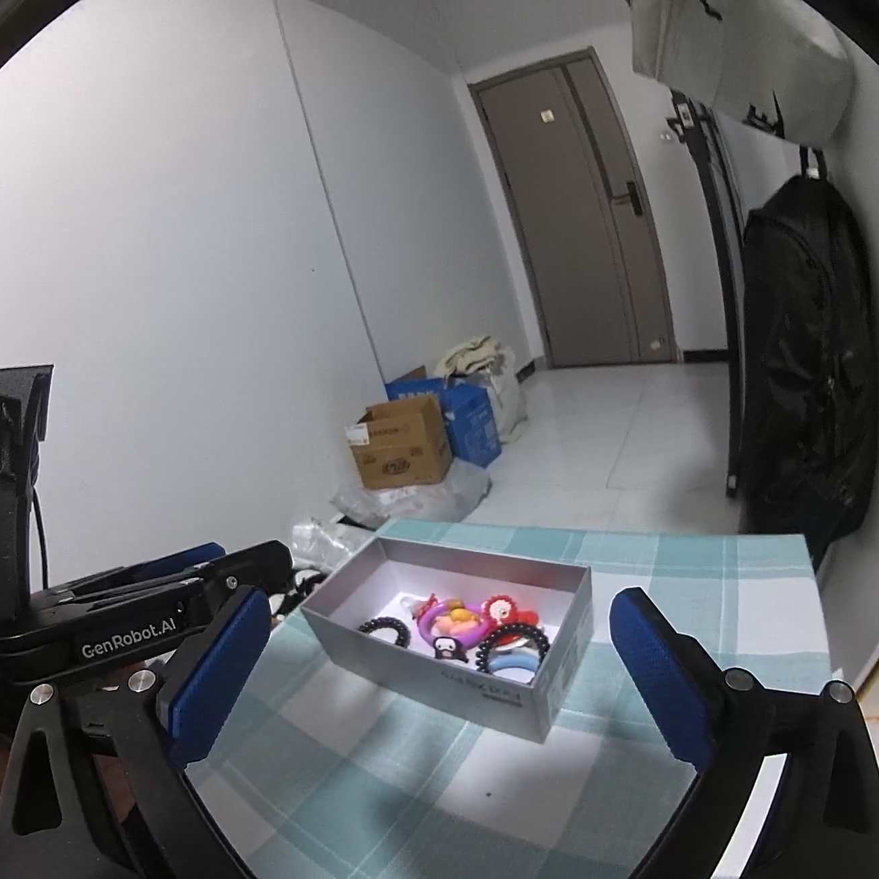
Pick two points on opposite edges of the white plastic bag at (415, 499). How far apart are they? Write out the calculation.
Actual span ~ 45.9 cm
Edges: (346, 515), (490, 482)
Apparent span = sqrt((490 - 346)**2 + (515 - 482)**2) = 148 px
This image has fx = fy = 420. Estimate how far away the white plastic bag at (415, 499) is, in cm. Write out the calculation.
Distance = focal length * actual span / apparent span = 420 * 45.9 / 148 = 130.3 cm
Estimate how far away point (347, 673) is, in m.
0.287
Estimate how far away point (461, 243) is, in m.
1.880
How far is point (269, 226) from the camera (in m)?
1.009
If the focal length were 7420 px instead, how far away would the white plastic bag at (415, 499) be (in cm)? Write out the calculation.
Distance = focal length * actual span / apparent span = 7420 * 45.9 / 148 = 2301.2 cm
